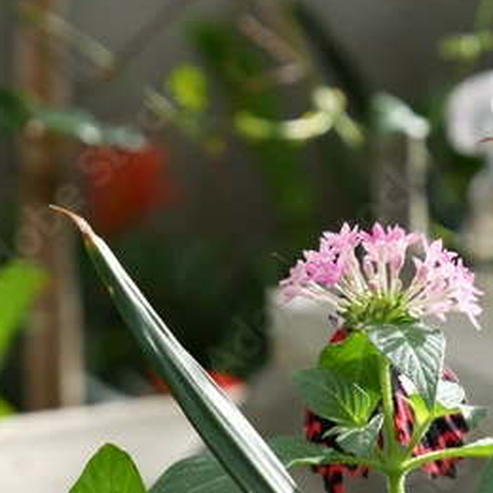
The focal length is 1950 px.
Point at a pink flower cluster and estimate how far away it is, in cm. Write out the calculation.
Position in the image: (383, 275)
Edges: (294, 266), (482, 292)
Span in the image = sqrt((482 - 294)**2 + (292 - 266)**2) = 190 px
Actual span ~ 6.6 cm
Depth = focal length * actual span / span in the image = 1950 * 6.6 / 190 = 67.7 cm
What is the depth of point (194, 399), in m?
0.636
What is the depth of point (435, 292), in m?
0.685
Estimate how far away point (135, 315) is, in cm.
63.8
